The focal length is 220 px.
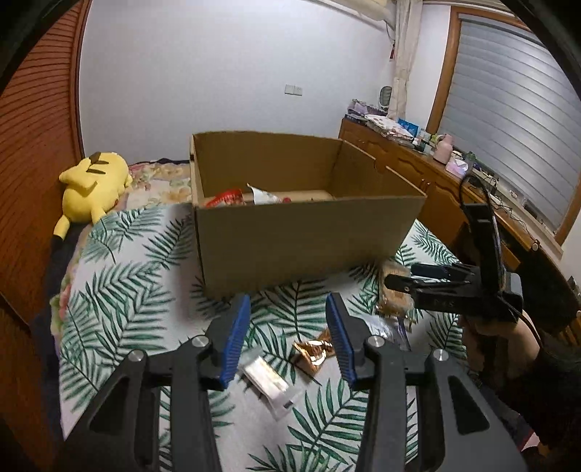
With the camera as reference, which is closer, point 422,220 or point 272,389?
point 272,389

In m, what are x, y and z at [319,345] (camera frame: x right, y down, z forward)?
(0.030, 0.102, 0.201)

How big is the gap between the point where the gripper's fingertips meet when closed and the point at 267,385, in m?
0.097

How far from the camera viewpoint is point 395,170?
1.559 meters

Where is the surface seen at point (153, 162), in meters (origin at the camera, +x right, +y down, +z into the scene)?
(-0.755, -0.437, 1.023)

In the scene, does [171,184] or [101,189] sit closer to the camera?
[101,189]

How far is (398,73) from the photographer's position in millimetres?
1460

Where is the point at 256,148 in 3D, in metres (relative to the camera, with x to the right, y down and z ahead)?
(-0.058, -0.165, 0.374)

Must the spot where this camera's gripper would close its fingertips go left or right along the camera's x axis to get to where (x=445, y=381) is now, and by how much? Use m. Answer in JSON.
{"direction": "right", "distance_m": 0.055}

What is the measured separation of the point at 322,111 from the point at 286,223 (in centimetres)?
217.7

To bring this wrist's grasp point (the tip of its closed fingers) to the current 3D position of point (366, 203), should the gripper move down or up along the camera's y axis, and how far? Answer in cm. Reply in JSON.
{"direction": "up", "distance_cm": 7.5}

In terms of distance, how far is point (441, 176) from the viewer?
118.9 centimetres

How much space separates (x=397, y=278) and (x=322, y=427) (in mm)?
182

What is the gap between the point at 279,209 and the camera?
184mm

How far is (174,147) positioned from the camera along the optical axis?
5.366 ft

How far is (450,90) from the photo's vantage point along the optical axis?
4.014ft

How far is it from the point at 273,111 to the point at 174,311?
2004mm

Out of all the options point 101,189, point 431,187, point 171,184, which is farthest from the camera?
point 431,187

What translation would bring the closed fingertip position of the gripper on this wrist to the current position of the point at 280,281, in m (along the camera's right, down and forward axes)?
(-0.010, 0.013, 0.133)

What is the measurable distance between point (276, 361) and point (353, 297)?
5.22 inches

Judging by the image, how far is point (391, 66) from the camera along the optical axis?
1.640 metres

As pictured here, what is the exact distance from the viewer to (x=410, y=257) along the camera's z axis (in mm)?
362

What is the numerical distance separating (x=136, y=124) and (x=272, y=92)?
3.950ft

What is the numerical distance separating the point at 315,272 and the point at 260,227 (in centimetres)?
12.0

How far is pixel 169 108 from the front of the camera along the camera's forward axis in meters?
1.383

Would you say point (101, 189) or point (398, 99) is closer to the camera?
point (101, 189)

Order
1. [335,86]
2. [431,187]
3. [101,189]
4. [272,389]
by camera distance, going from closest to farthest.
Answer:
[272,389] → [101,189] → [431,187] → [335,86]
